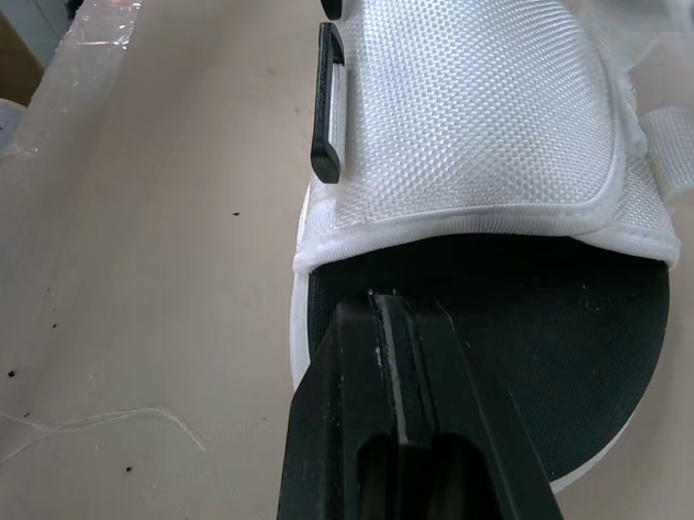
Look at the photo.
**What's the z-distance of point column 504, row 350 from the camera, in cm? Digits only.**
9.6

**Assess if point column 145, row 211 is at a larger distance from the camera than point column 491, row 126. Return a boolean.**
true

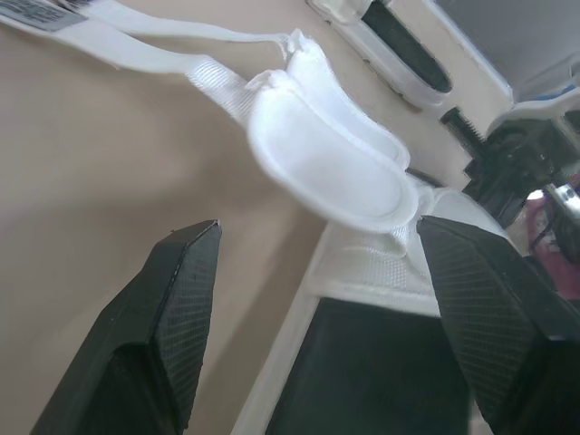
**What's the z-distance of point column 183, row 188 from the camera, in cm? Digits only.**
15.7

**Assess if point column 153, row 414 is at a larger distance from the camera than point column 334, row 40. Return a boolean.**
false

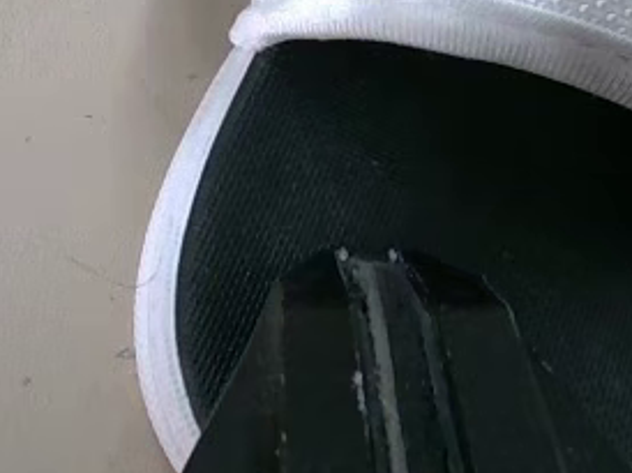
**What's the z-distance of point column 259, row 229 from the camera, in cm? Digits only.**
10.1

